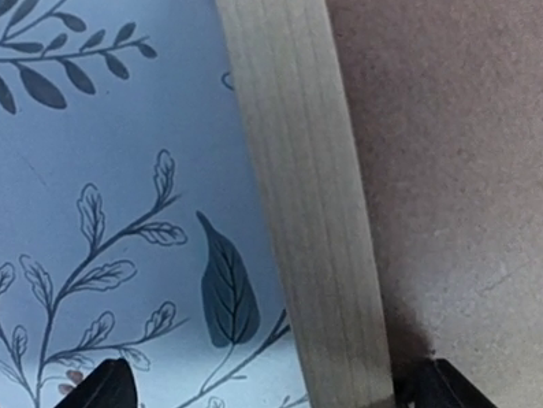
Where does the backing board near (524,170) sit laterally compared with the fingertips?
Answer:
Just about 5.3cm to the right.
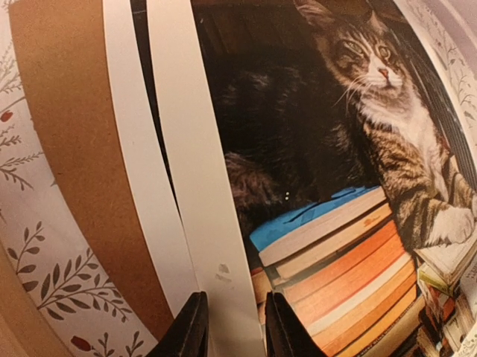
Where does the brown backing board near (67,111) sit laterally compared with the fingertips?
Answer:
Just about 7.9cm to the left.
